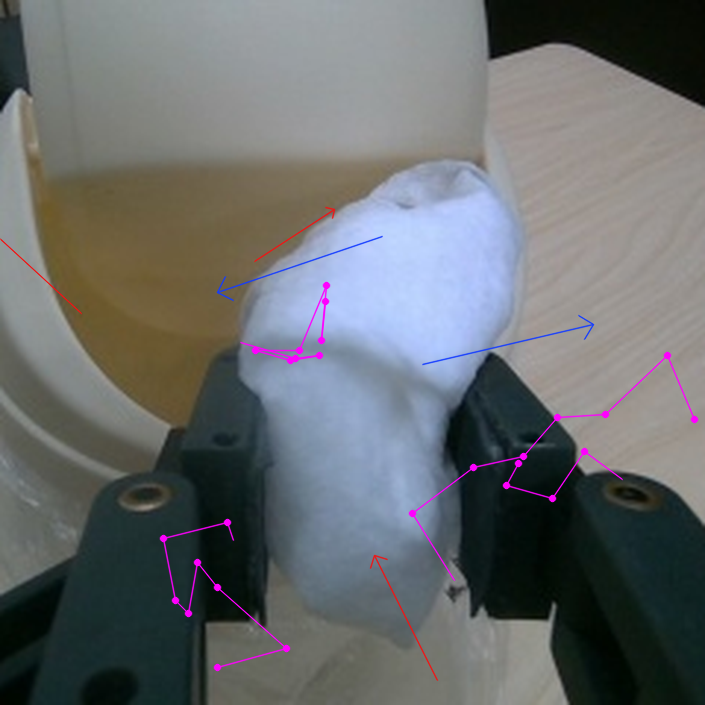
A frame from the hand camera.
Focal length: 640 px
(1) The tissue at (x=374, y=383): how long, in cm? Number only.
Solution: 6.8
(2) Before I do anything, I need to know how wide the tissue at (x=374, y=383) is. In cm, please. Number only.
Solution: 3.1
